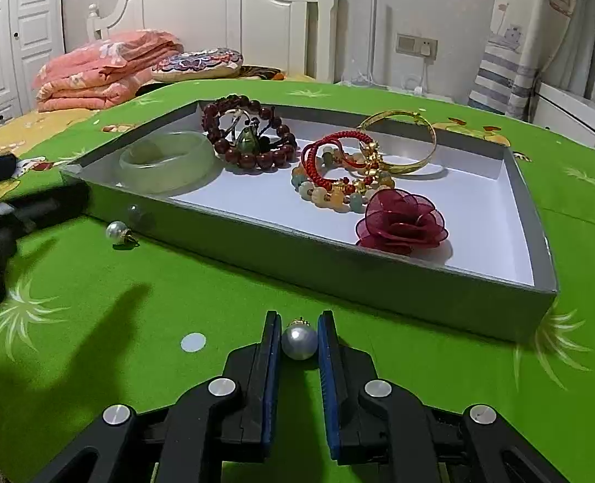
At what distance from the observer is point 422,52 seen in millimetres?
1195

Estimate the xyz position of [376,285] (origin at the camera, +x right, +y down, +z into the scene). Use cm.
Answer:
(3.1, 1.8, 13.2)

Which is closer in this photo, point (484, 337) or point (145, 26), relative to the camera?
point (484, 337)

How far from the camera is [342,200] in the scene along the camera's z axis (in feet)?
0.642

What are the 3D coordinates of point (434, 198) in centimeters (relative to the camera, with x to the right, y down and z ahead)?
(9.2, -2.9, 21.3)

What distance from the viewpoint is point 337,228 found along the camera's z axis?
18.5cm

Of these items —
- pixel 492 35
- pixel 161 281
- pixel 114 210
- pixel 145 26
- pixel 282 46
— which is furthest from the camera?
pixel 145 26

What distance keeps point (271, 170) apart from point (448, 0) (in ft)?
4.495

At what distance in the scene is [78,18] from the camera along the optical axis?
1.579m

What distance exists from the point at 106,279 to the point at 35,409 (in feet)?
0.256

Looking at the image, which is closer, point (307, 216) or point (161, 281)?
point (161, 281)

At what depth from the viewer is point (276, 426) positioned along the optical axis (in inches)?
3.95

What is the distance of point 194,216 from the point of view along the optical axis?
150mm

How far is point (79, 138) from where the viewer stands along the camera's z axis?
0.340 metres

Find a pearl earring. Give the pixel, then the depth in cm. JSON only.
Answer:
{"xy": [299, 342], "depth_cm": 11.6}

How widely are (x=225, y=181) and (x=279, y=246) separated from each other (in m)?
0.110

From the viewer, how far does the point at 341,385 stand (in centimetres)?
8.0

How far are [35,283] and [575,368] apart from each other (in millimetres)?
277

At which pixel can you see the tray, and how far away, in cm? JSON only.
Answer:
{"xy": [529, 208], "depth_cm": 15.7}
